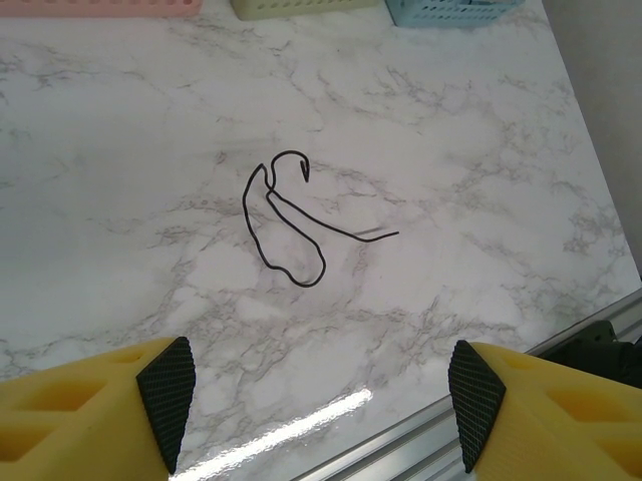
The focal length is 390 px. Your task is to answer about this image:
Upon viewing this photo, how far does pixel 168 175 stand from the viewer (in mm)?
318

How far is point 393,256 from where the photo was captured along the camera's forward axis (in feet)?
1.33

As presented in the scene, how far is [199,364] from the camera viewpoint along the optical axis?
0.30m

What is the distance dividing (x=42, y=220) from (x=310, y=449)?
0.884 feet

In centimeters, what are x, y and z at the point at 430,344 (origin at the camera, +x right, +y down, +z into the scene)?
(11.6, 10.8, 40.4)

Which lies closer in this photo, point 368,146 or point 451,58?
point 368,146

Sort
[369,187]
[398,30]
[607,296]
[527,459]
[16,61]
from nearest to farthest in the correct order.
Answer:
[527,459]
[16,61]
[369,187]
[398,30]
[607,296]

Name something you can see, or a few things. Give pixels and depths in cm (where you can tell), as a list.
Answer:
- loose black cable (247, 215)
- marble table (482, 130): 52.2 cm

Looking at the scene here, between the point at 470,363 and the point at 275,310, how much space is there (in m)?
0.26

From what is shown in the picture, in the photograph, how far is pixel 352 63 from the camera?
440 millimetres

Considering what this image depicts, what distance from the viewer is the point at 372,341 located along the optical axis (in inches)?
14.68

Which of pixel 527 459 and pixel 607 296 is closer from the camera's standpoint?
pixel 527 459

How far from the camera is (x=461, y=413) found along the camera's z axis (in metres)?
0.09

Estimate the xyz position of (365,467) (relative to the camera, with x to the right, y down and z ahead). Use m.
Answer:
(0.041, 0.200, 0.341)

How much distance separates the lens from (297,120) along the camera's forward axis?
388mm

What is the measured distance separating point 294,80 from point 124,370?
1.226 feet

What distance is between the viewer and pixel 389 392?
0.37 metres

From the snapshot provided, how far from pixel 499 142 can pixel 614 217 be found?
0.28 meters
